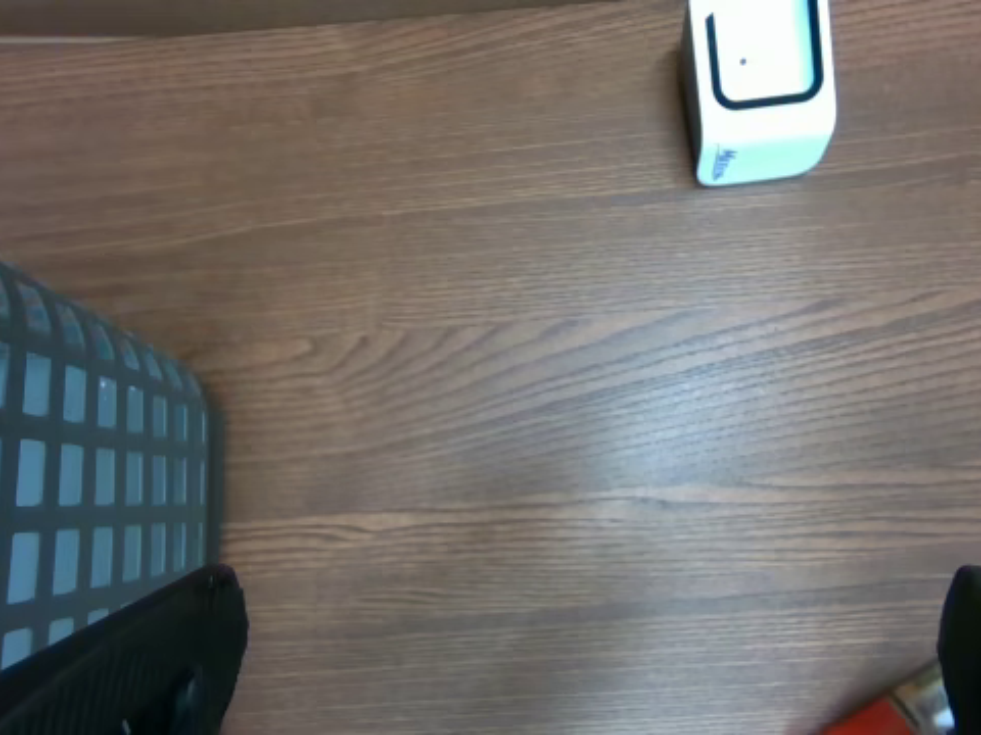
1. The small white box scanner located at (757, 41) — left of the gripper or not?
No
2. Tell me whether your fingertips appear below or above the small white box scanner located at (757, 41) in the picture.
Below
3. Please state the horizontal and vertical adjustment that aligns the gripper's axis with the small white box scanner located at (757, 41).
Right by 111 millimetres, then up by 75 millimetres
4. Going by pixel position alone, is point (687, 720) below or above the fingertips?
Below
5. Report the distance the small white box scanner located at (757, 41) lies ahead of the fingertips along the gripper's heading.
About 405 millimetres
